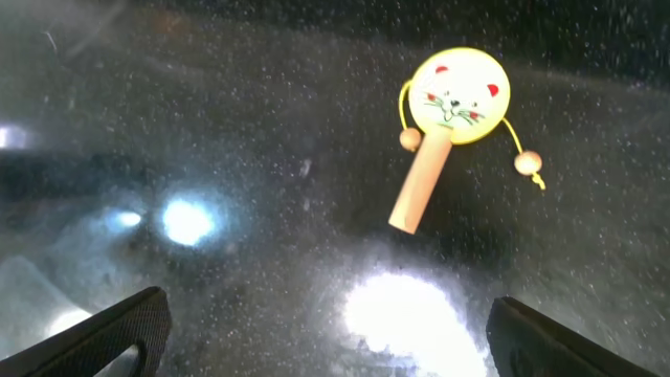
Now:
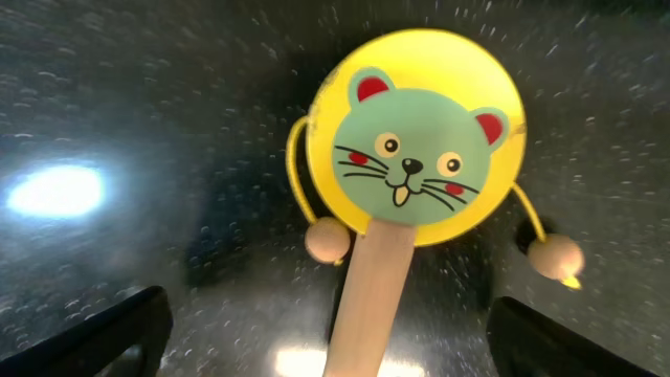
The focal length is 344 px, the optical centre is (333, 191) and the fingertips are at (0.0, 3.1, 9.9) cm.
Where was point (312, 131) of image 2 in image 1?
[413, 85]
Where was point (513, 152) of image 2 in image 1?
[503, 101]
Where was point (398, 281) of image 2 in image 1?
[441, 158]
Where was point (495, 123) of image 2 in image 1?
[495, 88]
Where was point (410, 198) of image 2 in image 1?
[452, 118]
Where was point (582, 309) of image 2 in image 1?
[551, 208]
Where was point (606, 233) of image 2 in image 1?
[562, 160]
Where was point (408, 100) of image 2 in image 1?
[457, 75]
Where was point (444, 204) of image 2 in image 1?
[468, 122]
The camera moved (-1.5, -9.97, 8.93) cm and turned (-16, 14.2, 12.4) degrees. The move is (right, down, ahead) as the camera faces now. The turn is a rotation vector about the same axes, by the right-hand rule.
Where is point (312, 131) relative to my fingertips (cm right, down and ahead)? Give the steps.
In image 1: (413, 85)
Lens distortion: small
Without the rotation = (413, 85) rotated by (16, -14.2, -12.4) degrees = (293, -37)
Disparity in y = -37 - 131 = -168 px
Pixels from centre = -37 - 191 = -228 px
Depth = (focal length * move down - pixels from centre * move ahead) / disparity = (344 * (-9.97) - (-228) * 8.93) / (-168) = (-3429.68 - (-2036.04)) / (-168) = -1393.64 / (-168) = 8.3 cm
Right of the camera = (x - centre x) * depth / focal length = (312 - 333) * 8.3 / 344 = -0.5 cm
Down from the camera = (y - centre y) * depth / focal length = (131 - 191) * 8.3 / 344 = -1.4 cm
Offset = (right, down, depth) - fingertips = (-0.5, -1.4, 8.3) - (0.0, 3.1, 9.9) = (-0.5, -4.5, -1.6) cm
Between the fingers? no
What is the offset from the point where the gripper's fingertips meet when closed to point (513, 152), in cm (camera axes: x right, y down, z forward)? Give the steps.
In image 1: (503, 101)
Lens distortion: small
Without the rotation = (503, 101) rotated by (16, -14.2, -12.4) degrees = (388, -28)
Disparity in y = -28 - 152 = -180 px
Pixels from centre = -28 - 191 = -219 px
Depth = (focal length * move down - pixels from centre * move ahead) / disparity = (344 * (-9.97) - (-219) * 8.93) / (-180) = (-3429.68 - (-1955.67)) / (-180) = -1474.01 / (-180) = 8.2 cm
Right of the camera = (x - centre x) * depth / focal length = (513 - 333) * 8.2 / 344 = 4.3 cm
Down from the camera = (y - centre y) * depth / focal length = (152 - 191) * 8.2 / 344 = -0.9 cm
Offset = (right, down, depth) - fingertips = (4.3, -0.9, 8.2) - (0.0, 3.1, 9.9) = (4.3, -4.0, -1.7) cm
Between the fingers? no
